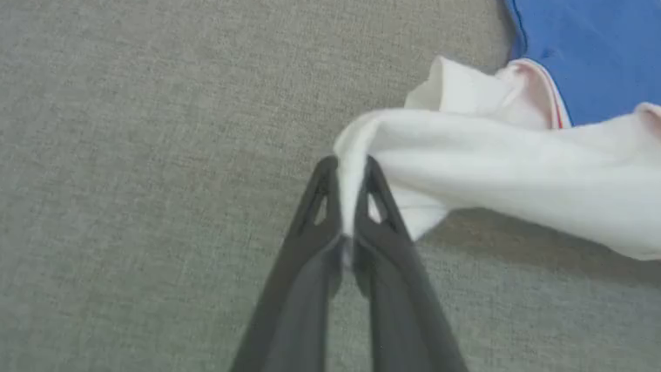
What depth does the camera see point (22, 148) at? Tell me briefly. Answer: The estimated depth of point (22, 148) from the camera is 6.3 in.
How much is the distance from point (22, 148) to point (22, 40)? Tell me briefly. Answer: Measured point to point, point (22, 148) and point (22, 40) are 2.1 in apart.
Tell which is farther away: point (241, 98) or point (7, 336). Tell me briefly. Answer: Of point (241, 98) and point (7, 336), the one with the larger depth is point (241, 98).
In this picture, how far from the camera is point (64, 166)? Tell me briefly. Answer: The z-distance from the camera to point (64, 166) is 6.2 in.
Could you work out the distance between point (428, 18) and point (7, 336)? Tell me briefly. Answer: Point (7, 336) lies at a distance from point (428, 18) of about 8.6 in.
